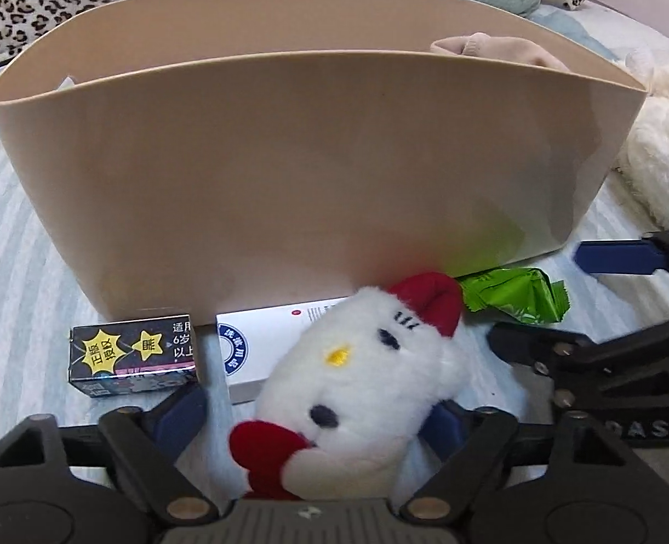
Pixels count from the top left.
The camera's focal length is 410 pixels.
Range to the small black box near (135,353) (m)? It's roughly 0.136 m from the lens.
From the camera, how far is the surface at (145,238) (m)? 0.120 m from the camera.
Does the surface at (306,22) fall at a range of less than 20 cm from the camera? No
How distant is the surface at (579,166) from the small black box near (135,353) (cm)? They're about 20.5 cm apart.
